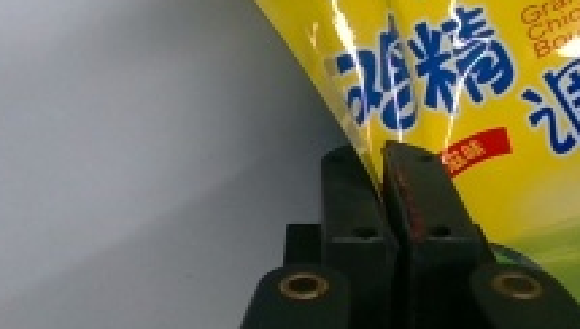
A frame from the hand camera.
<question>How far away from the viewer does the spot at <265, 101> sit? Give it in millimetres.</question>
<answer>roughly 120 millimeters</answer>
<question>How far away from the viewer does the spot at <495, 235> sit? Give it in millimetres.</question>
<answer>roughly 91 millimeters</answer>
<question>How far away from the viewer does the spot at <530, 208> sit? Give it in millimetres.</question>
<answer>roughly 101 millimeters</answer>
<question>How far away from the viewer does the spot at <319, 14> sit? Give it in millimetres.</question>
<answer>roughly 94 millimeters</answer>
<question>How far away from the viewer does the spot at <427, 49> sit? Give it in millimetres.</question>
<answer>roughly 101 millimeters</answer>
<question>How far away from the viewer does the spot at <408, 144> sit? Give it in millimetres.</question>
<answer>roughly 95 millimeters</answer>
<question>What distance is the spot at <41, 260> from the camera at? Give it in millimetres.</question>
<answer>roughly 106 millimeters</answer>
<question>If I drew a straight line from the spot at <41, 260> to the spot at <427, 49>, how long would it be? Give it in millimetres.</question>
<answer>roughly 78 millimeters</answer>
